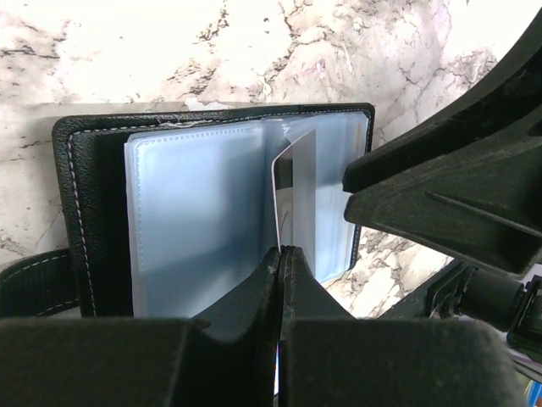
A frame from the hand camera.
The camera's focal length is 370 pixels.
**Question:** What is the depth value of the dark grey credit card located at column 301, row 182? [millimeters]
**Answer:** 169 millimeters

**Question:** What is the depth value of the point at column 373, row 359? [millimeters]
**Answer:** 31 millimeters

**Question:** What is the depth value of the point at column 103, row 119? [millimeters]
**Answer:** 110 millimeters

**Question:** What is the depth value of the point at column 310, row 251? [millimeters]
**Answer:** 189 millimeters

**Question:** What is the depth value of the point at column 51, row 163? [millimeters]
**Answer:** 111 millimeters

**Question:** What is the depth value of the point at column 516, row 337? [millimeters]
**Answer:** 361 millimeters

